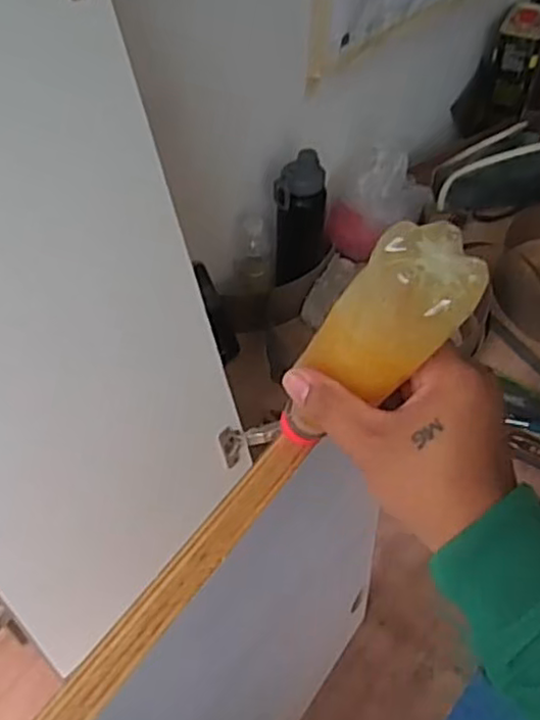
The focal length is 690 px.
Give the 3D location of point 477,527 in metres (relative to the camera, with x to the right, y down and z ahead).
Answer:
(0.099, 0.080, 0.325)

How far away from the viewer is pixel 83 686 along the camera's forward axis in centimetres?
32.7

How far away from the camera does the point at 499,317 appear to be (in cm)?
114.3

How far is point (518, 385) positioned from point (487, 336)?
0.100m

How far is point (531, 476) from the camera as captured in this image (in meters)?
0.961

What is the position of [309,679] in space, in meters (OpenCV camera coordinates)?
(0.045, 0.365, 0.765)

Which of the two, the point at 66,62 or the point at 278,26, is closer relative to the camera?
the point at 66,62

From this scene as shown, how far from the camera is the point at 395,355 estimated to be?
330 millimetres

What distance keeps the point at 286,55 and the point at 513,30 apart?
2.239 feet

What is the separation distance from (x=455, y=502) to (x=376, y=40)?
99.6 cm

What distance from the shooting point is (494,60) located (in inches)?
58.34

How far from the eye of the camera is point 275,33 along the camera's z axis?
1.002 m

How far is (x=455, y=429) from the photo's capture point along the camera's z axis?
326 millimetres

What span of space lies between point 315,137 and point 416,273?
925mm

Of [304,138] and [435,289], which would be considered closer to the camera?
[435,289]

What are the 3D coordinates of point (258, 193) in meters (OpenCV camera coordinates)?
(-0.018, -0.267, 1.123)

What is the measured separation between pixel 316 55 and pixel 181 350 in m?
0.587

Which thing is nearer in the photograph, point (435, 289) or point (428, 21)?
point (435, 289)

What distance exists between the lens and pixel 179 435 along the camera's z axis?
70.1cm

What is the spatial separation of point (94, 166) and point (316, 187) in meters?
0.500

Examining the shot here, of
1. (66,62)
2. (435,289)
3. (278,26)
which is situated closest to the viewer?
(435,289)

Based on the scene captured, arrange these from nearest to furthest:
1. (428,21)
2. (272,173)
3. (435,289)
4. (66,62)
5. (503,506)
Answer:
(435,289) < (503,506) < (66,62) < (272,173) < (428,21)

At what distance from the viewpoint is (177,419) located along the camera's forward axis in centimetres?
69.8
